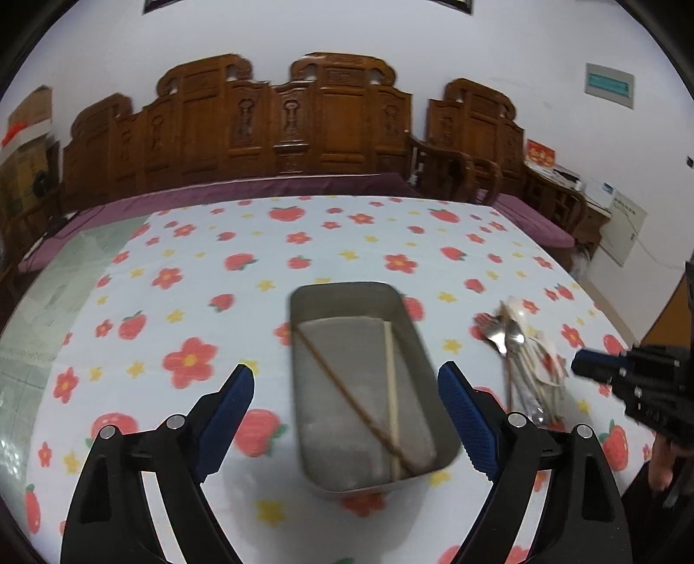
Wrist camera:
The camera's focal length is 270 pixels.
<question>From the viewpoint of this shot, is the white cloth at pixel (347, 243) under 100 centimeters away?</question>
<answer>yep</answer>
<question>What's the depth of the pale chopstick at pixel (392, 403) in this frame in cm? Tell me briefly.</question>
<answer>It's about 24.5 centimeters away.</answer>
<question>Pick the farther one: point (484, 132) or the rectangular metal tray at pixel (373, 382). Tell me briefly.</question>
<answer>It's point (484, 132).</answer>
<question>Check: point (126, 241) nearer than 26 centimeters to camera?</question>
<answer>nope</answer>
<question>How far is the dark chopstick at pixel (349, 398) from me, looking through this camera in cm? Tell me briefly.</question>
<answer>Maybe 24.7 centimeters.</answer>
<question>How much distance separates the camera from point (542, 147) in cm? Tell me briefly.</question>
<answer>I'd say 121.8 centimeters.</answer>
